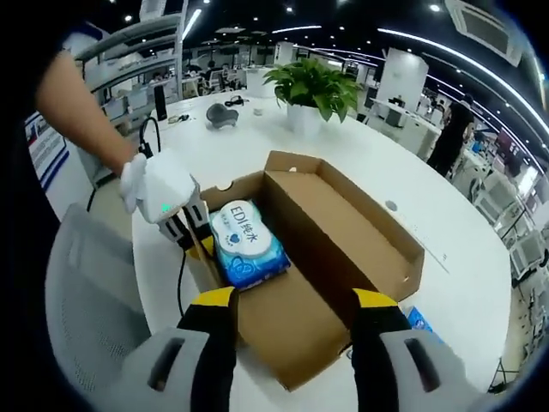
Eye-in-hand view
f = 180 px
The real-world width of the wipes pack located at (244, 245) is close to 0.084 m.
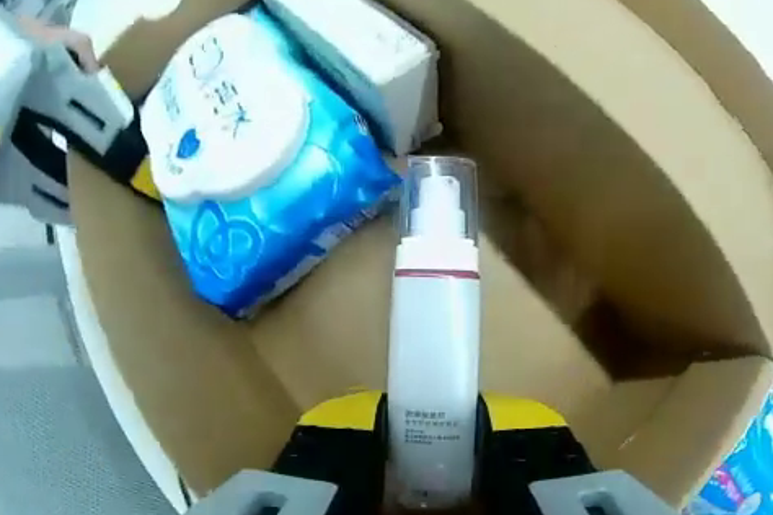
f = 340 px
The real-world width of the bottle located at (432, 325) is close to 0.027 m.
